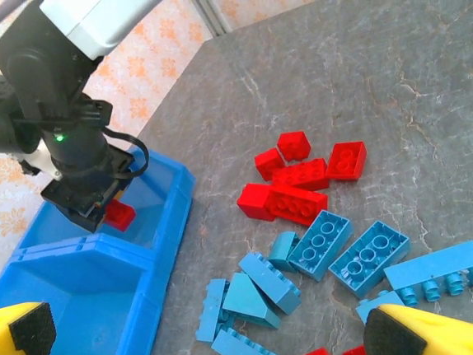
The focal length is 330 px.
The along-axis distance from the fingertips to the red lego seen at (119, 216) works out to 12.7 in.
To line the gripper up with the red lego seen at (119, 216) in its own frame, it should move 4.9 in to the left and 5.7 in down.
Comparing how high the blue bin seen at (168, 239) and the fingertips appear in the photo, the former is higher.
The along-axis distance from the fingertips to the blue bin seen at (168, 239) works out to 10.7 in.
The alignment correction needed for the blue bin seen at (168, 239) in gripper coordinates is 2.0 in to the left and 5.9 in down.
